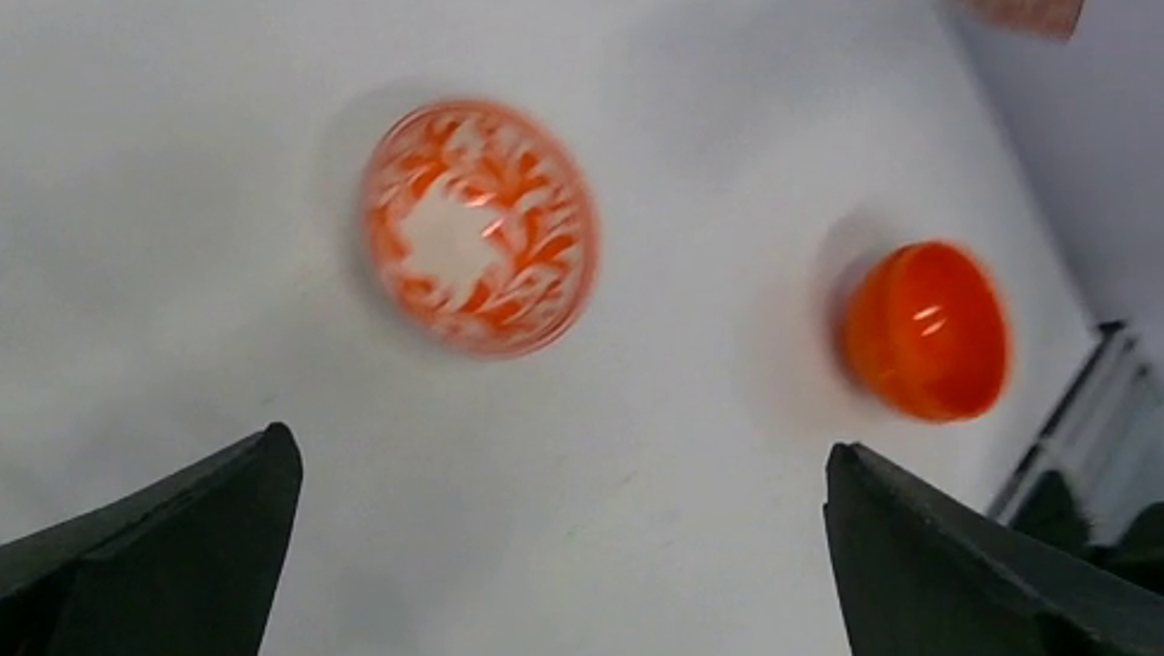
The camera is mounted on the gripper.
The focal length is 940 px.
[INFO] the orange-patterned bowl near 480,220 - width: 10.4 cm
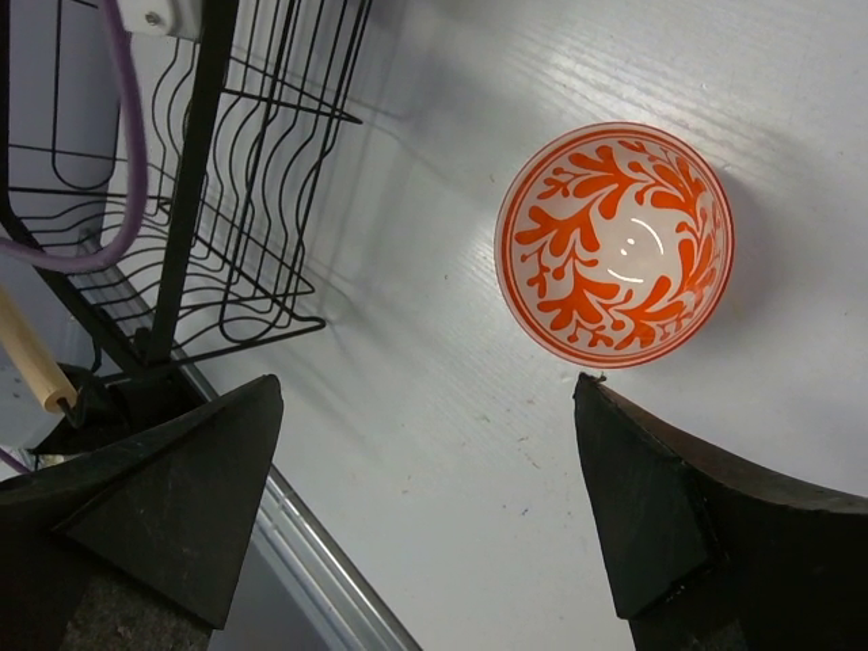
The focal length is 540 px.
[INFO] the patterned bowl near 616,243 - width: 11.3 cm
